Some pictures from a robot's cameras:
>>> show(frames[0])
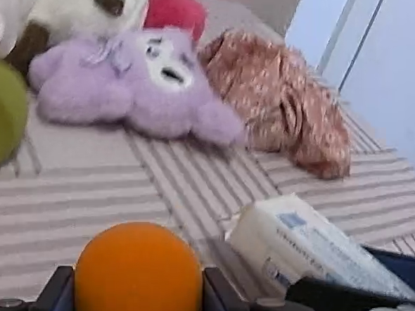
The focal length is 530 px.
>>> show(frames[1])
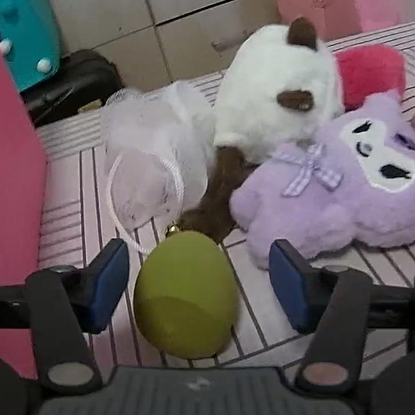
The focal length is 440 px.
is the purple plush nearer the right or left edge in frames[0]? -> left
